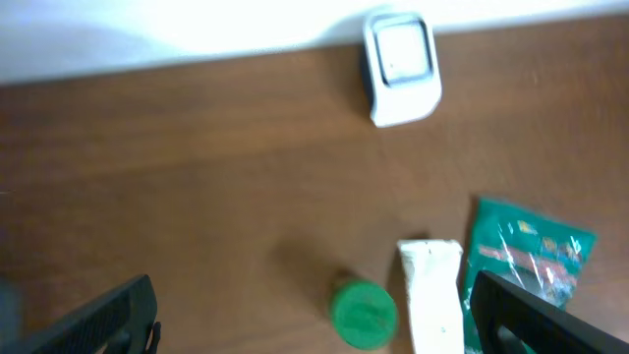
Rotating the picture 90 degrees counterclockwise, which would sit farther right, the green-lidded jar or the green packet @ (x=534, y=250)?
the green-lidded jar
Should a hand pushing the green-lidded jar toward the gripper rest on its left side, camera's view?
no
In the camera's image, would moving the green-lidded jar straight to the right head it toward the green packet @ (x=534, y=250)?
yes
